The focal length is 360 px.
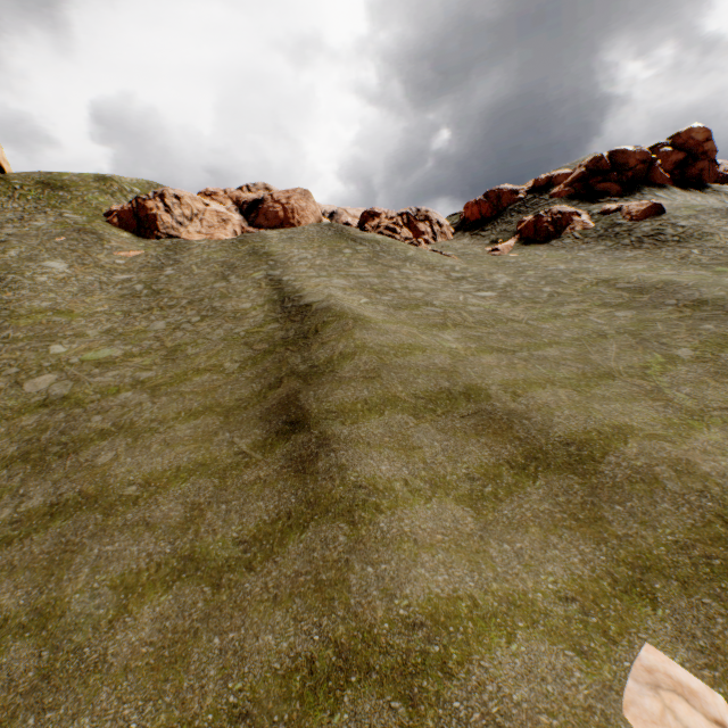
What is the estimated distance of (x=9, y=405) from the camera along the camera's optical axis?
14.9 m

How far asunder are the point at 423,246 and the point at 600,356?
25447mm

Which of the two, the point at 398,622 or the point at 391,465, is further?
the point at 391,465

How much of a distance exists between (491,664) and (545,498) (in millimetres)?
4415

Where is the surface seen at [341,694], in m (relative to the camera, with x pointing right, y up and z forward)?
(-0.34, -5.07, 5.58)

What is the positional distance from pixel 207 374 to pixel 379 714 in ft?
44.4

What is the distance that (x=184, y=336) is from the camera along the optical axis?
773 inches

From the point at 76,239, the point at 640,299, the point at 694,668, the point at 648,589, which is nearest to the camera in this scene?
the point at 694,668

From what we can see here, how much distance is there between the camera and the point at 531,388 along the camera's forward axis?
12852 millimetres

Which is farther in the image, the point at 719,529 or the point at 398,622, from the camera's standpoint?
the point at 719,529

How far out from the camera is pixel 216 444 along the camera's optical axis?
1177 cm

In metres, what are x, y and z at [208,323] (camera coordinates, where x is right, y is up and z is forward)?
(-8.86, 2.31, 20.78)

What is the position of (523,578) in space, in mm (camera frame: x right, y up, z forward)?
(3190, -4280, 7266)

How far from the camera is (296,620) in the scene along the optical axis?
6641mm

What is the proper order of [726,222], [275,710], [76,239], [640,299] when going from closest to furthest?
[275,710]
[640,299]
[726,222]
[76,239]

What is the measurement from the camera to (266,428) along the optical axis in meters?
11.9

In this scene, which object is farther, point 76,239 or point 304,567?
point 76,239

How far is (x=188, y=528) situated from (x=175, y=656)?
9.50ft

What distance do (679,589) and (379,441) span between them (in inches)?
273

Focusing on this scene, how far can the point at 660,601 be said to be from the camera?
270 inches

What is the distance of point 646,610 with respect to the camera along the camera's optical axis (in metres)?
6.77

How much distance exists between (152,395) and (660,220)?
131 feet

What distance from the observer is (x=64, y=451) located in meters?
12.3
